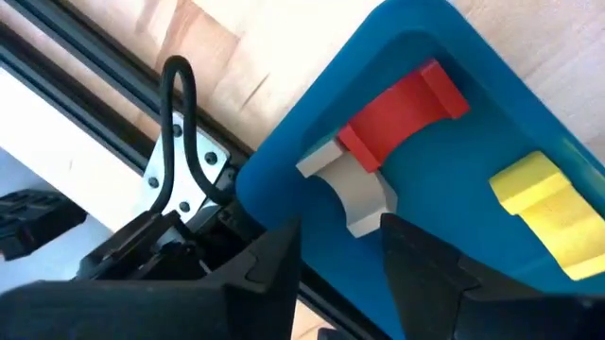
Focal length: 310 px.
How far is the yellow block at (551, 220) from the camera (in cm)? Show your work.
Physical span ≈ 2.7 cm
Opposite edges: (536, 234), (580, 196)
Apparent span = √((580 − 536)² + (234 − 196)²) = 58 px
Distance = focal length × physical span / apparent span = 310 × 2.7 / 58 = 14.4 cm
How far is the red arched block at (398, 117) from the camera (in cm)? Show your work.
Physical span ≈ 6.0 cm
Opposite edges: (350, 150), (452, 82)
Apparent span = √((452 − 350)² + (150 − 82)²) = 123 px
Distance = focal length × physical span / apparent span = 310 × 6.0 / 123 = 15.1 cm
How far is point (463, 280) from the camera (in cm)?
6.0
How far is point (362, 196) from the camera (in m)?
0.179
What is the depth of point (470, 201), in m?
0.191
